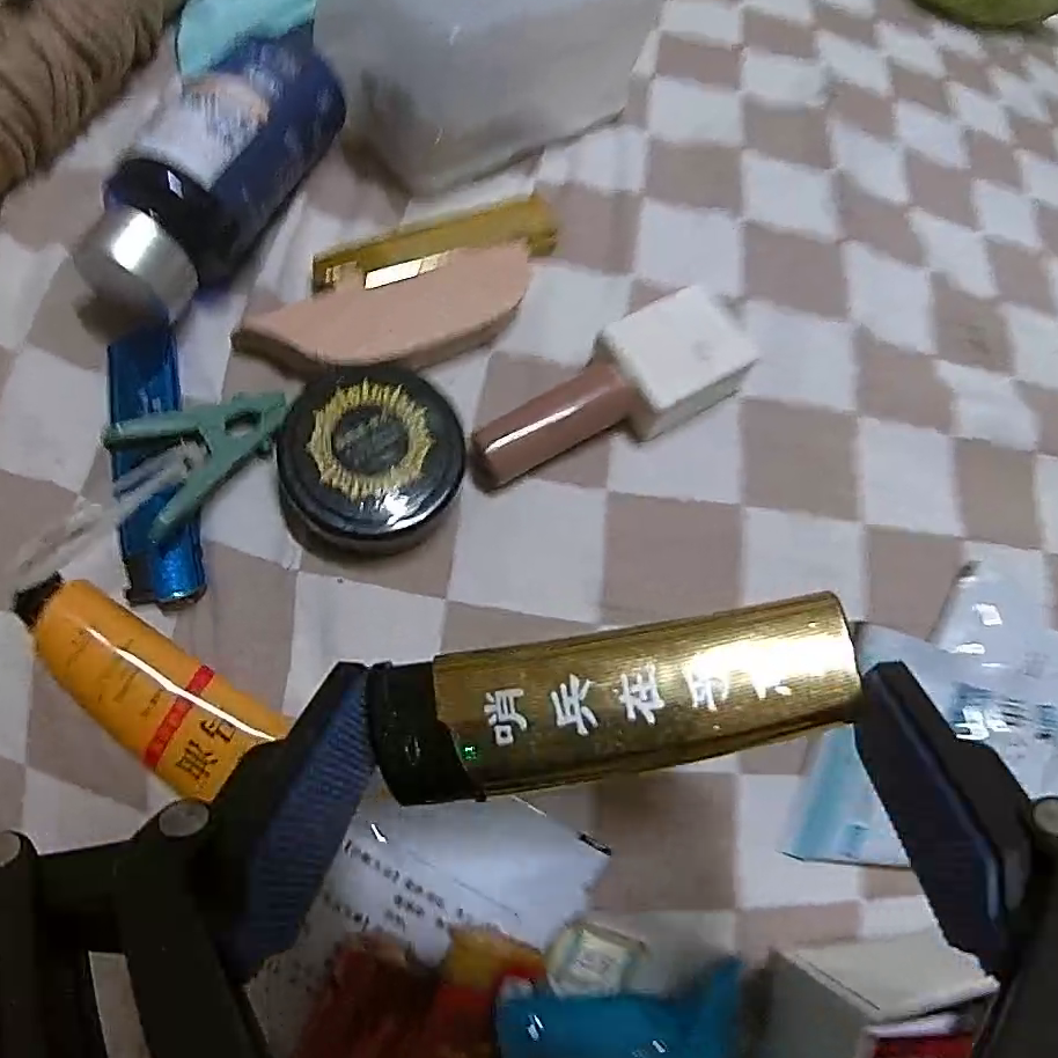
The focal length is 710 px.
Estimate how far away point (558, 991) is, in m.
0.13
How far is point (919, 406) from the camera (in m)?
0.23
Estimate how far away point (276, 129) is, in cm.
17.0
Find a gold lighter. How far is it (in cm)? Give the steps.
Pixel: (711, 673)
Edge pixels: (604, 631), (627, 773)
Size in pixels = √((627 − 604)² + (773 − 631)²) = 144 px
True size ≈ 2.3 cm
Depth = focal length × true size / size in pixels = 710 × 2.3 / 144 = 11.3 cm
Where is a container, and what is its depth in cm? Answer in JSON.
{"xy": [802, 1031], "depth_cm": 12.7}
